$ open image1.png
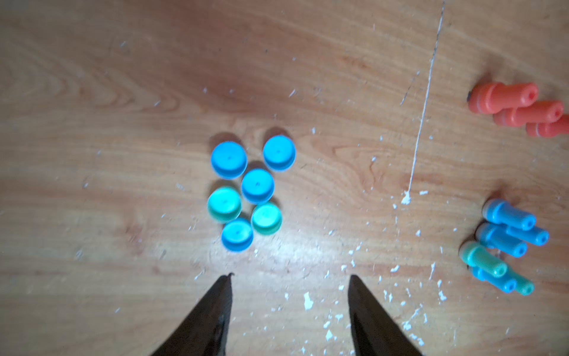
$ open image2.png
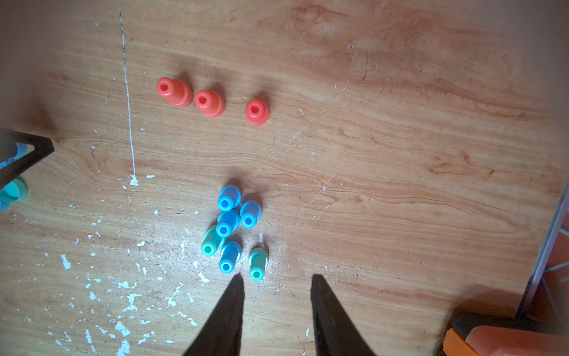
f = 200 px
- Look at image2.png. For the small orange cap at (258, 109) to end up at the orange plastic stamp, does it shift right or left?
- left
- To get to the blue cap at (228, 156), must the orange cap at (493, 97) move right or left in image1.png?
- left
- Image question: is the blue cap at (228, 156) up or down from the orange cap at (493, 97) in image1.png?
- down
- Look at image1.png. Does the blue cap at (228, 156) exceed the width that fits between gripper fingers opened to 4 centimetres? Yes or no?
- no
